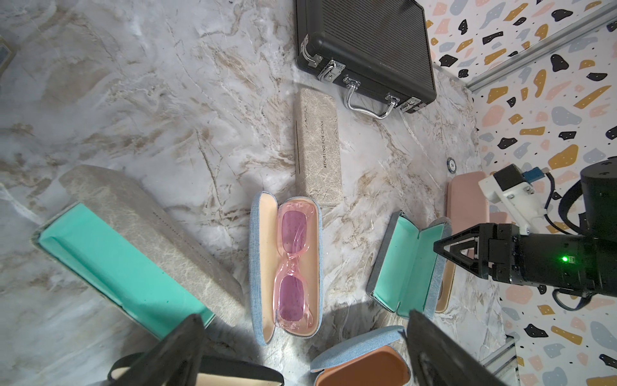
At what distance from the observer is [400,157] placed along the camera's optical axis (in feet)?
1.476

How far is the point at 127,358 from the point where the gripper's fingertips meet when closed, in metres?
0.178

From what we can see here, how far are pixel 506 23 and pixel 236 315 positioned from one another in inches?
31.37

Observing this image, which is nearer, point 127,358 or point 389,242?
point 127,358

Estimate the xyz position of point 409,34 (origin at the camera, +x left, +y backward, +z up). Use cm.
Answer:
(-20.2, -41.7, 29.8)

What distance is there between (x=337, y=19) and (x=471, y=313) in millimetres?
641

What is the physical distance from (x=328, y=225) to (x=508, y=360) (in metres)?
0.661

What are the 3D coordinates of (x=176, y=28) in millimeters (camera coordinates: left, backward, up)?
(156, -265, 197)

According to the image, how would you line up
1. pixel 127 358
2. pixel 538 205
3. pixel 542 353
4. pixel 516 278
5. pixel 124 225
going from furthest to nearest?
pixel 542 353 → pixel 538 205 → pixel 516 278 → pixel 127 358 → pixel 124 225

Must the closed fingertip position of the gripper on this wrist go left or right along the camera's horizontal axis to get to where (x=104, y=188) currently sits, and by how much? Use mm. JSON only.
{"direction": "left", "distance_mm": 139}

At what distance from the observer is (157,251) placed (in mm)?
161

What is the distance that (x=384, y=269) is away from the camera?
1.228 feet

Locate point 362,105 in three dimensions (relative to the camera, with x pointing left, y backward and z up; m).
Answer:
(-0.112, -0.417, 0.172)

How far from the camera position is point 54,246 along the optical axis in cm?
18.5

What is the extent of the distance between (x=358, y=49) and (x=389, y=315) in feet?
1.361

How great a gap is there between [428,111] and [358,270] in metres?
0.419

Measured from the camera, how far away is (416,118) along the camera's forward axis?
50.1 cm

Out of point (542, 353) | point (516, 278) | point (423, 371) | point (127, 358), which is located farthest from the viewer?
point (542, 353)

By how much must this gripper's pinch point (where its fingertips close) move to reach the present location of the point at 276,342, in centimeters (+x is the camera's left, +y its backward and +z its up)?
(3.6, -18.1, -11.9)

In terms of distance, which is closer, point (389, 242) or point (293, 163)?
point (293, 163)

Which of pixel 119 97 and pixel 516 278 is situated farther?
pixel 516 278

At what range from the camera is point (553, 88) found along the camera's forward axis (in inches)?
22.31

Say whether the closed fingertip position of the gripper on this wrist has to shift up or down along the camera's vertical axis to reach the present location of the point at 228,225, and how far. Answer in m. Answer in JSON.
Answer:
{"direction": "up", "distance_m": 0.022}

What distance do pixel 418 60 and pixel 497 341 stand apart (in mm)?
672

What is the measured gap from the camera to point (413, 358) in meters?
0.086

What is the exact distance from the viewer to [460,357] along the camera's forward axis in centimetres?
6.6

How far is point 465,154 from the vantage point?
1.983ft
